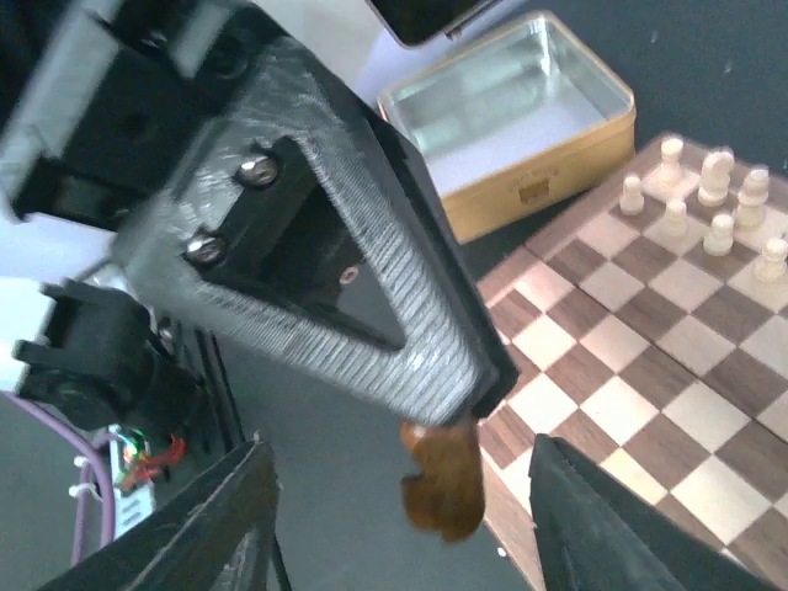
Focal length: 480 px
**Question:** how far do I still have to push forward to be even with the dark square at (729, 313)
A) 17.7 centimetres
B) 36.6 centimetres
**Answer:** A

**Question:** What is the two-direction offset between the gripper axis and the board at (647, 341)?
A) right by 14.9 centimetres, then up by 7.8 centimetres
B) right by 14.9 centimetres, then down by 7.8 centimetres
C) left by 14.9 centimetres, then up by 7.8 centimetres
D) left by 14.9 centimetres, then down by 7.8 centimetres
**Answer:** B

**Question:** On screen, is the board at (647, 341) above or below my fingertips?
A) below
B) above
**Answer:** B

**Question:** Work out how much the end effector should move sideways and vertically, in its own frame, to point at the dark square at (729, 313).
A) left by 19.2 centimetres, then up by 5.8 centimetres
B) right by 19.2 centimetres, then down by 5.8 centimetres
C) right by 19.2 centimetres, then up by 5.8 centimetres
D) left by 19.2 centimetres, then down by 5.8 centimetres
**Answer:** B

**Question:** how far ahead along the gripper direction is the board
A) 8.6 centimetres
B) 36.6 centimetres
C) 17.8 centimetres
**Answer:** C

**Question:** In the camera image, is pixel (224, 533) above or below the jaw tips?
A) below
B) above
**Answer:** A

